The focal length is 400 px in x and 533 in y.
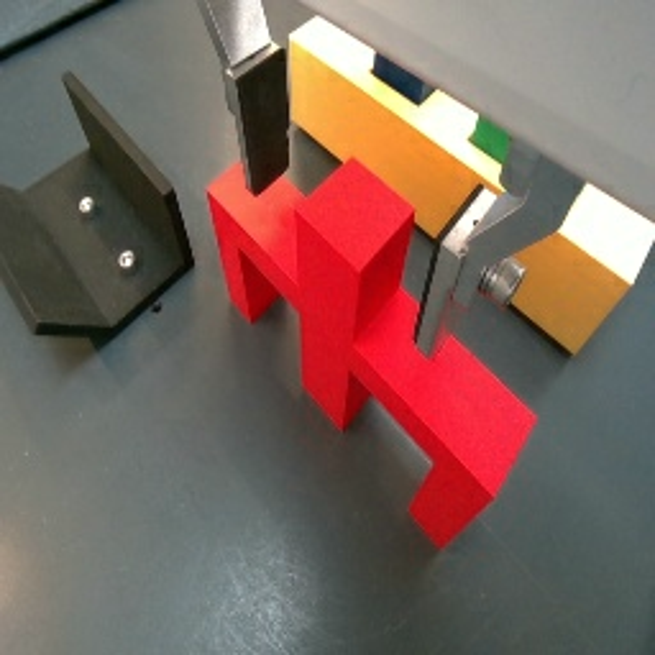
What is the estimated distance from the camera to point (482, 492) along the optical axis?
0.133 meters

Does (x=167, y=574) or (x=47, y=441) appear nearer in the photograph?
(x=167, y=574)

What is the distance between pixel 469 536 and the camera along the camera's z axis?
0.617 feet

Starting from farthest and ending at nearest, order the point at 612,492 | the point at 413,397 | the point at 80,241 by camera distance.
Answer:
the point at 80,241 > the point at 612,492 > the point at 413,397

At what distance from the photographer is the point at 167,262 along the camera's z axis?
248mm

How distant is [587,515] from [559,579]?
30mm

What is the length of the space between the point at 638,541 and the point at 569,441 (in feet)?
0.138

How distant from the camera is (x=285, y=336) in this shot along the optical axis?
23.3 centimetres

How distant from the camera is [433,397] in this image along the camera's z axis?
0.144 meters

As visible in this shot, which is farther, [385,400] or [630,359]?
[630,359]

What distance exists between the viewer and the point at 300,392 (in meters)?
0.218

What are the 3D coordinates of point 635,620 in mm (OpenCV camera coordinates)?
(139, 97, 174)

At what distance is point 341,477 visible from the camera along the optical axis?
0.199 meters

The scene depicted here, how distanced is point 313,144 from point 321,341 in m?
0.171

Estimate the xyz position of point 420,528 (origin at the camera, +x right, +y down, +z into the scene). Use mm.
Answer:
(48, 72, 189)

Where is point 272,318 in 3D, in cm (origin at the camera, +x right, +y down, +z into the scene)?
(-2.8, -0.4, 23.8)

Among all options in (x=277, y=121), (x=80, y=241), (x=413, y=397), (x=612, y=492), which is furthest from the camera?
(x=80, y=241)

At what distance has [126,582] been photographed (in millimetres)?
179

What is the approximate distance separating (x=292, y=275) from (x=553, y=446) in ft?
0.500

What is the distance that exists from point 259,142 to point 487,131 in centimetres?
12.7

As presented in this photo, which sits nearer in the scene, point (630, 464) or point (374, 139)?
point (630, 464)

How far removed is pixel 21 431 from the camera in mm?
208
